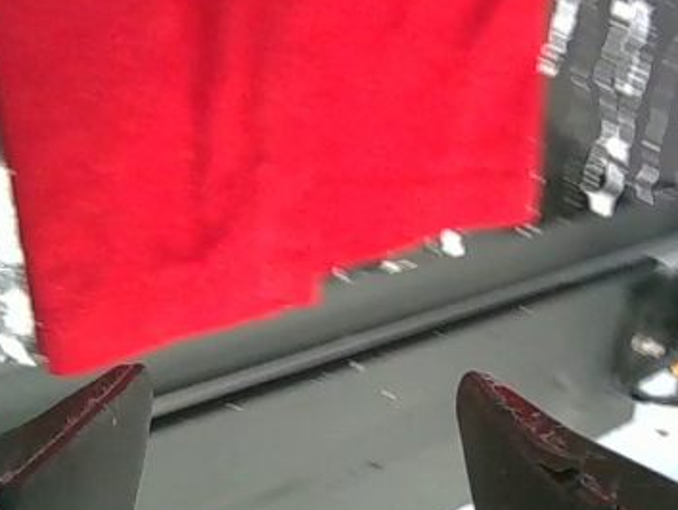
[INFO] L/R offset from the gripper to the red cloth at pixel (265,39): left 1.5 cm
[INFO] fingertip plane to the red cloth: 14.3 cm
